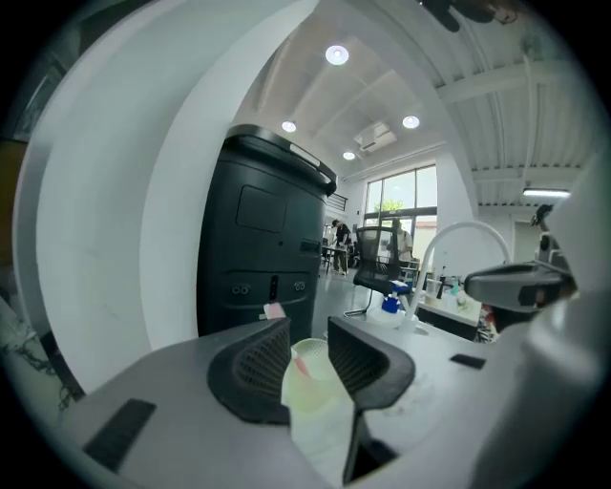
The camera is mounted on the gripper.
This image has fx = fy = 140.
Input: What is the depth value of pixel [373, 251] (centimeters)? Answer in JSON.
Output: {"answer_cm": 138.9}
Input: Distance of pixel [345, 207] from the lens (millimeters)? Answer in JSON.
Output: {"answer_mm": 6549}
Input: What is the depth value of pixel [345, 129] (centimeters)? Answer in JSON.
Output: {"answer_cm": 407.8}
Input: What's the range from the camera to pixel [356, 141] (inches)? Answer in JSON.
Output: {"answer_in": 175.6}
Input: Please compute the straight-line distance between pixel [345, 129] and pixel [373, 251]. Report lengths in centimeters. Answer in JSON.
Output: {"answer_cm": 485.0}
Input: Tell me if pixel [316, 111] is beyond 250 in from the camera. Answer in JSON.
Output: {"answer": false}
